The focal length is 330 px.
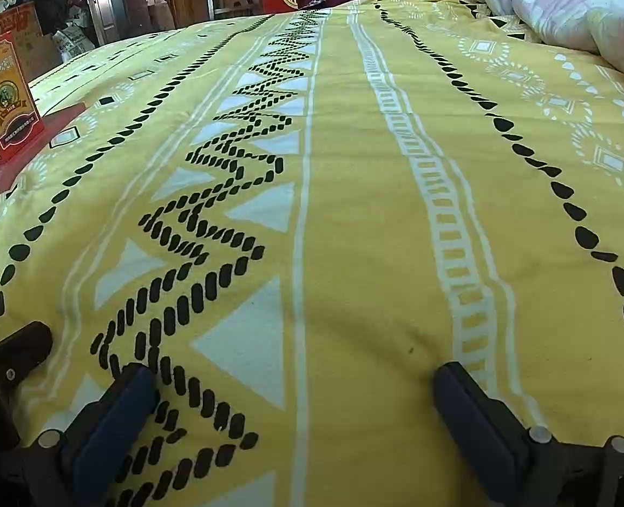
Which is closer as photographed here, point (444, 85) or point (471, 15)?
point (444, 85)

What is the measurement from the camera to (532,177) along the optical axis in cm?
16.7

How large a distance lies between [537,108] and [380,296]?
278 millimetres

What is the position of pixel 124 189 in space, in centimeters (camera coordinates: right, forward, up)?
(-11.7, 18.2, 4.2)

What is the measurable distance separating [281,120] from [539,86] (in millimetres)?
302

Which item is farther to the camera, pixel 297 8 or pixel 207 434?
pixel 297 8

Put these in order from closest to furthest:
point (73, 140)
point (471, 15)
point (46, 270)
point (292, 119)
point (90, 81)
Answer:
1. point (46, 270)
2. point (292, 119)
3. point (73, 140)
4. point (90, 81)
5. point (471, 15)

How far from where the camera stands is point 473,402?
0.07m

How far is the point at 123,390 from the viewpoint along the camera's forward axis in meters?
0.08

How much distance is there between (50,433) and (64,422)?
0.117ft

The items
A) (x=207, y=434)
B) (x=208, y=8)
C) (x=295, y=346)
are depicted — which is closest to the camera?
(x=207, y=434)

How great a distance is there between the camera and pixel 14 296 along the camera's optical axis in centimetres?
12.4

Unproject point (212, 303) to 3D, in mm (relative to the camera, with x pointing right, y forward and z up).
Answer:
(-36, 115, -18)

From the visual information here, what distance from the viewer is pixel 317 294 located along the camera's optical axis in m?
0.12

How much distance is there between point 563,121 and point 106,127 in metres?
0.45

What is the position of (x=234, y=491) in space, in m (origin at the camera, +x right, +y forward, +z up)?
(-0.020, 0.069, -0.062)

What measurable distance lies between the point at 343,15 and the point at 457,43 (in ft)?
1.55

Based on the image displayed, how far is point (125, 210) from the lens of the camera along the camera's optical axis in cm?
16.6

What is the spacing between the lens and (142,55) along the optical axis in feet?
1.81

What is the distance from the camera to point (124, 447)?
6.8 cm

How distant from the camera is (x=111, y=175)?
0.20 meters

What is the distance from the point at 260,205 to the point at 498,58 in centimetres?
41.9

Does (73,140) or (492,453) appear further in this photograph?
(73,140)
